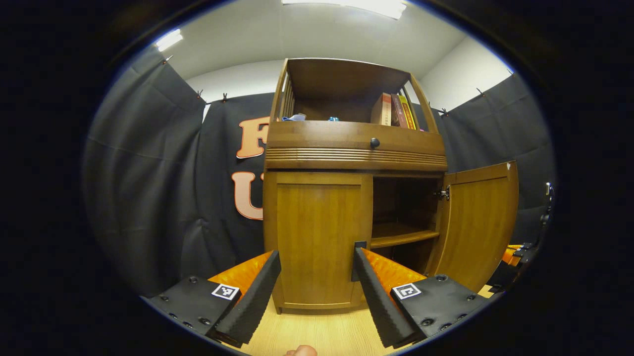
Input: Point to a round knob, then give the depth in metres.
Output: (375, 144), 0.403 meters
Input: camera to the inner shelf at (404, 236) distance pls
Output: 0.451 meters
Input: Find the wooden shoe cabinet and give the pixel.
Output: (354, 148)
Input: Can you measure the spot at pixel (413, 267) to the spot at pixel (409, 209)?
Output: 0.326 meters
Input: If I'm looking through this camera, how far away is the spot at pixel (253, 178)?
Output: 0.955 meters
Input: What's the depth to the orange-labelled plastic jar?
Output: No orange-labelled plastic jar in view, so I can't say.
